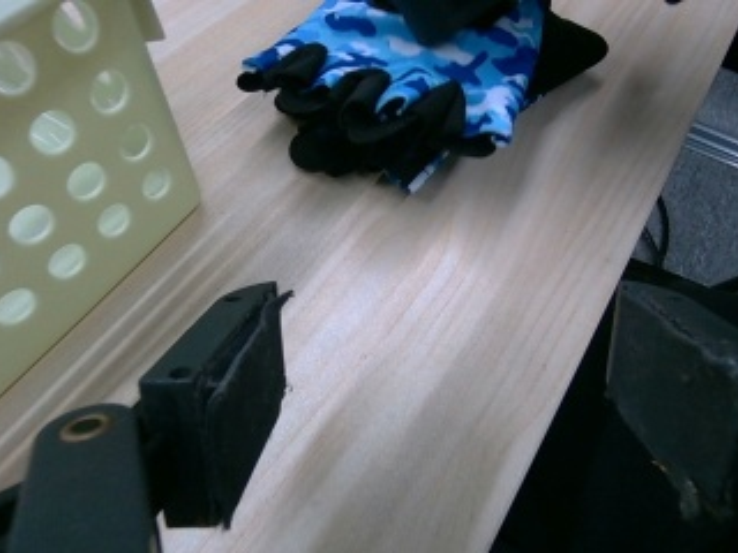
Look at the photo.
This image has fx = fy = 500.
**Question:** How far does the camera sit from the point at (723, 374)?
**Answer:** 6.3 cm

**Question:** is the camera less than 2.2 cm away from the point at (84, 519)
(yes/no)
**Answer:** no

**Question:** Is the point at (400, 277) in front of the point at (19, 51), as seen from the camera? (yes/no)
**Answer:** no

